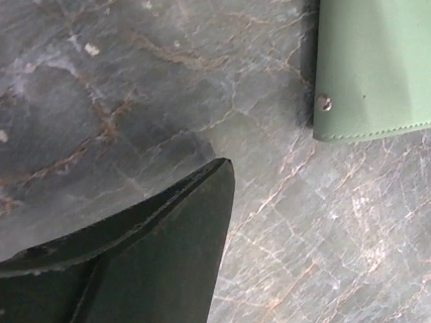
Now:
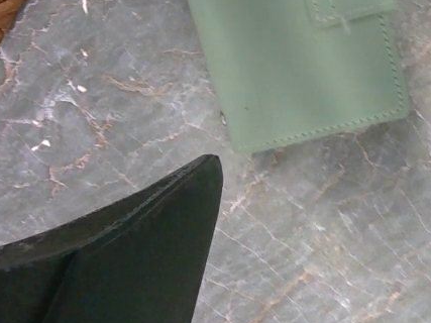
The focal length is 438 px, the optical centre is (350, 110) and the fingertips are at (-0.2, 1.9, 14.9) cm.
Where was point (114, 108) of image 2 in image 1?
[141, 84]
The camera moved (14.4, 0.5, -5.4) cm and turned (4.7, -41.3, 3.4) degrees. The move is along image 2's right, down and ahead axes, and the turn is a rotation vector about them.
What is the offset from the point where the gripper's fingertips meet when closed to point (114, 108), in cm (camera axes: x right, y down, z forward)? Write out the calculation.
Same point in image 1: (141, 84)
Lens distortion: small
Corrected for the turn = (141, 84) rotated by (-4.7, 41.3, -3.4) degrees = (474, 124)
Parallax in x = 474 - 114 = 360 px
Pixels from centre = 474 - 350 = 124 px
Depth = (focal length × move right - pixels from centre × move ahead) / parallax = (438 × 14.4 - 124 × (-5.4)) / 360 = (6307.2 - (-669.6)) / 360 = 6976.8 / 360 = 19.4 cm
Right of the camera = (x - centre x) × depth / focal length = (114 - 350) × 19.4 / 438 = -10.5 cm
Down from the camera = (y - centre y) × depth / focal length = (108 - 110) × 19.4 / 438 = -0.1 cm
From the fingertips = (right, down, depth) - fingertips = (-10.5, -0.1, 19.4) - (-0.2, 1.9, 14.9) = (-10.3, -2.0, 4.5) cm
Between the fingers? no
